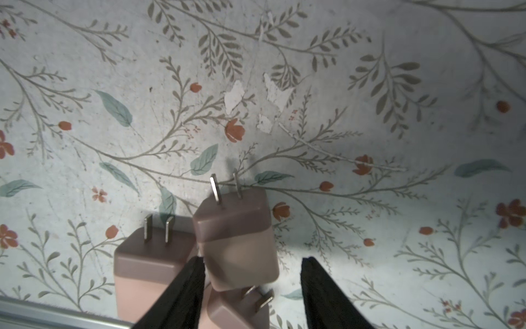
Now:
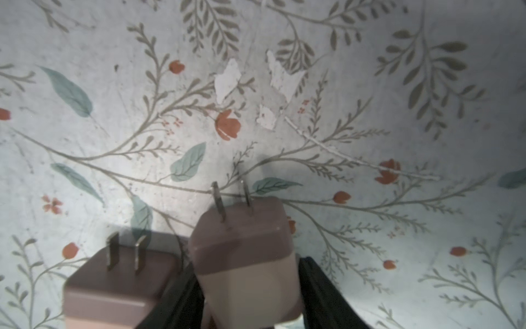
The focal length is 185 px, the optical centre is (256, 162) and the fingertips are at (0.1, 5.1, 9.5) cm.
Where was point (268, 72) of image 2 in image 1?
[265, 89]
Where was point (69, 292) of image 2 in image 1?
[119, 257]
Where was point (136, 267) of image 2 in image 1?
[166, 240]
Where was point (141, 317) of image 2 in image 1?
[173, 276]
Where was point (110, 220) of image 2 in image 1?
[143, 206]
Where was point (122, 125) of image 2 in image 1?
[154, 132]
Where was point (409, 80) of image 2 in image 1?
[375, 92]
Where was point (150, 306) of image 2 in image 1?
[178, 268]
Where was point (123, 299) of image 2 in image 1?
[159, 262]
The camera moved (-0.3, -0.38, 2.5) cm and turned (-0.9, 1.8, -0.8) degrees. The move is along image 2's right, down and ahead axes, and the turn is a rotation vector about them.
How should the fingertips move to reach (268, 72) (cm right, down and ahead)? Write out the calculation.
Same point in image 1: (265, 89)
Lens distortion: small
Without the rotation = (265, 89) rotated by (0.9, -1.8, 0.8) degrees = (260, 86)
Shift in y = 86 - 72 = 14 px
Pixels from centre = 86 - 162 = -76 px
Depth = (focal length * move down - pixels from centre * move ahead) / shift = (185 * (-0.38) - (-76) * 2.5) / 14 = (-70.3 - (-190)) / 14 = 119.7 / 14 = 8.6 cm
Right of the camera ~ 0.6 cm
Down from the camera ~ -3.9 cm
From the fingertips = (right, down, depth) - fingertips = (0.6, -3.9, 8.6) - (0.1, 5.1, 9.5) = (0.5, -9.0, -0.9) cm
If I closed now, would that point be between the fingertips? no
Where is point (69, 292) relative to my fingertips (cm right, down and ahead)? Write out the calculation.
Same point in image 1: (119, 257)
Lens distortion: small
Without the rotation = (119, 257) rotated by (0.9, -1.8, 0.8) degrees = (110, 254)
Shift in x = 110 - 69 = 41 px
Pixels from centre = 110 - 256 = -146 px
Depth = (focal length * move right - pixels from centre * move ahead) / shift = (185 * (-0.3) - (-146) * 2.5) / 41 = (-55.5 - (-365)) / 41 = 309.5 / 41 = 7.5 cm
Right of the camera ~ -7.6 cm
Down from the camera ~ 5.0 cm
From the fingertips = (right, down, depth) - fingertips = (-7.6, 5.0, 7.5) - (0.1, 5.1, 9.5) = (-7.7, -0.1, -2.0) cm
If I closed now, would that point be between the fingertips? no
